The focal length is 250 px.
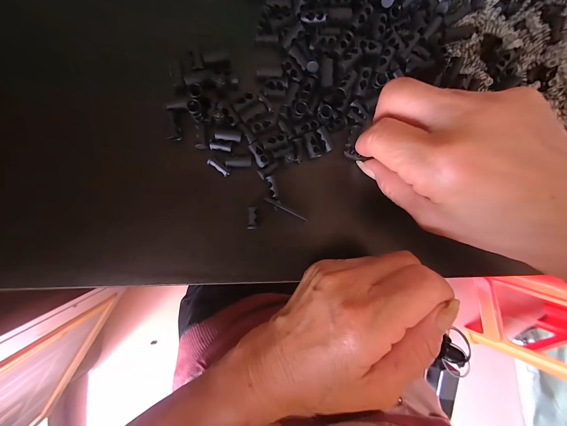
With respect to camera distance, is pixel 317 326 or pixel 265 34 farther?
pixel 265 34

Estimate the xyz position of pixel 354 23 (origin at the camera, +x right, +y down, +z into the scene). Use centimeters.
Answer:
(5.0, -13.3, 17.4)

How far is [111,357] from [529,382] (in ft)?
5.747

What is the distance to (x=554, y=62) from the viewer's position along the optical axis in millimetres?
192

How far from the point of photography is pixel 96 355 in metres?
0.873

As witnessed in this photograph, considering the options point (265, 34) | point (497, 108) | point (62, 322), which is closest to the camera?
point (497, 108)

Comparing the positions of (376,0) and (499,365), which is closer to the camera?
(376,0)

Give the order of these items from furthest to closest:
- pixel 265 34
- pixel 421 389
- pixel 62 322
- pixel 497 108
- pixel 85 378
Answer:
pixel 85 378 > pixel 62 322 > pixel 421 389 > pixel 265 34 > pixel 497 108

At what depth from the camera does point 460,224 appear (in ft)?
0.421

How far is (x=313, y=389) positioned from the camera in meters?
0.133

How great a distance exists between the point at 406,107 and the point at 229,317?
292 mm

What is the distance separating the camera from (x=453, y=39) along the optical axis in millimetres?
186

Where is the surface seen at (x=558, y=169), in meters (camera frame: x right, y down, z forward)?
(0.122, -0.019, 0.110)

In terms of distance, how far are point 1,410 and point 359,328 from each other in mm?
806

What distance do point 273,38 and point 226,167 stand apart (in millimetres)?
99

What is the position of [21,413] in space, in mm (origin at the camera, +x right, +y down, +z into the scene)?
(-629, 481, 594)

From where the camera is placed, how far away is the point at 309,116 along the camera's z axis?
179 mm

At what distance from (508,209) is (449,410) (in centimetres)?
78.7

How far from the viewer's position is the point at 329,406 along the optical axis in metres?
0.131

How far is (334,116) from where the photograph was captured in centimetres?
18.3

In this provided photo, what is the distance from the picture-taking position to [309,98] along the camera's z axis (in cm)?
17.8

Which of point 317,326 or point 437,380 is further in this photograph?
point 437,380

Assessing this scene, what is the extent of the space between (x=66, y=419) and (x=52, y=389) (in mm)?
335
